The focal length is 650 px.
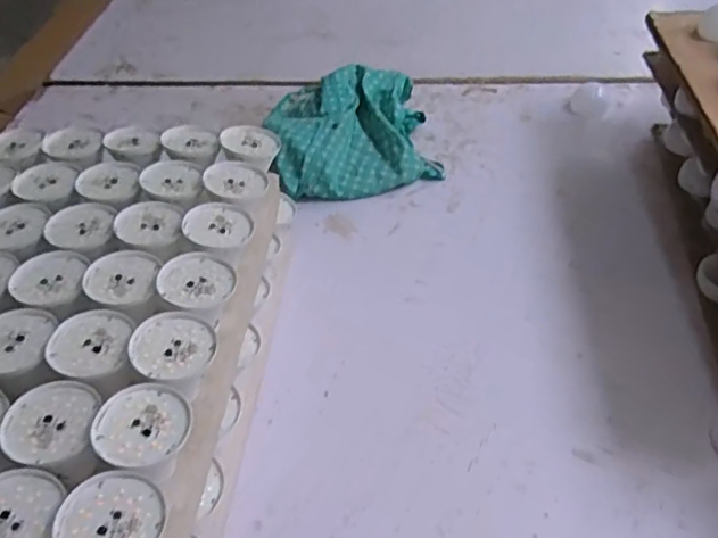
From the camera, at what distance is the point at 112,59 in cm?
123.2

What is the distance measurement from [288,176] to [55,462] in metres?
0.54

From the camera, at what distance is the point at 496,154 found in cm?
98.7

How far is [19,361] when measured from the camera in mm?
527

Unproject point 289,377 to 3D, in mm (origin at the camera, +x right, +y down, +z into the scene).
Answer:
(-75, 118, 723)

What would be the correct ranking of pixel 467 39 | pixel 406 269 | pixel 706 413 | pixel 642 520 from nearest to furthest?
pixel 642 520 < pixel 706 413 < pixel 406 269 < pixel 467 39

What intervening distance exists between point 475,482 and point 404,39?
95.9 cm

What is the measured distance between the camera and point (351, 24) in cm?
133.8

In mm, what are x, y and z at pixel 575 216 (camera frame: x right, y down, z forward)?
(295, -71, 869)

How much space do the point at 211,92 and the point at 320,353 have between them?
0.63m

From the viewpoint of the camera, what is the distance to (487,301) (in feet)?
2.55

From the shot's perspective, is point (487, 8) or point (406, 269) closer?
point (406, 269)

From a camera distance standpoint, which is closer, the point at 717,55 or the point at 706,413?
the point at 706,413

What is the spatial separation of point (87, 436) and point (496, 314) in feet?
1.51

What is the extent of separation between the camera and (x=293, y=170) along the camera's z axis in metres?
0.92

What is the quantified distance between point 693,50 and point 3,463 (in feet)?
2.77

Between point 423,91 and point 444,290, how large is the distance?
46.4 cm

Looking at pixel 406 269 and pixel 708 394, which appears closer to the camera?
pixel 708 394

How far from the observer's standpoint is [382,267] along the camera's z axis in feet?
2.76

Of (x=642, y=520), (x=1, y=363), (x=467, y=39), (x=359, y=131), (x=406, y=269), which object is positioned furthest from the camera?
(x=467, y=39)

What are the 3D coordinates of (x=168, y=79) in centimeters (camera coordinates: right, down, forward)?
(-34.6, -34.8, 120.8)

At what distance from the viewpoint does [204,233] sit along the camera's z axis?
618 millimetres

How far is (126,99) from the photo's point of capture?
45.08 inches
